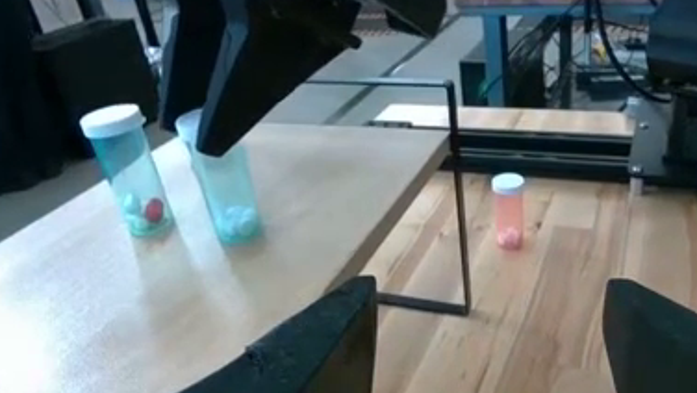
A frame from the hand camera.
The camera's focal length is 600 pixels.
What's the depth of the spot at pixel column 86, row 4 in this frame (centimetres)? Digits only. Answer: 375.1
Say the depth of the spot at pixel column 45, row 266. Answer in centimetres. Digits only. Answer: 31.1
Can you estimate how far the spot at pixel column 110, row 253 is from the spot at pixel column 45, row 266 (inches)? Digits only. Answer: 1.2
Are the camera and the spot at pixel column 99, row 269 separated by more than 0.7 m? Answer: No.
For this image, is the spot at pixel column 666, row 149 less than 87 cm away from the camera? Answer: Yes.
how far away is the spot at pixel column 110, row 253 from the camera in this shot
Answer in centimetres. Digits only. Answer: 31.1
